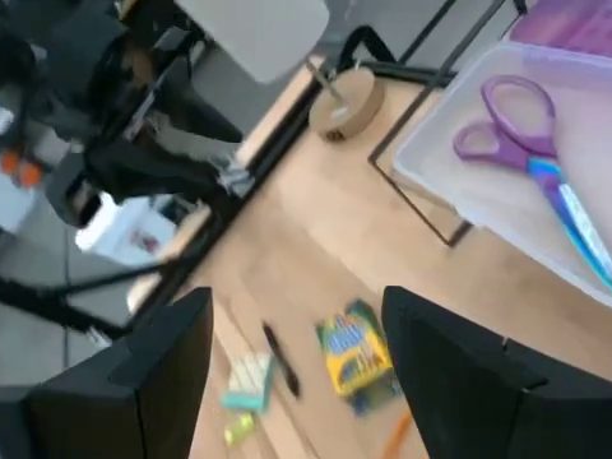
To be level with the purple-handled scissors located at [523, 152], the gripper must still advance 21 cm.
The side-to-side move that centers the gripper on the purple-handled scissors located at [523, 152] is 19 cm to the right.
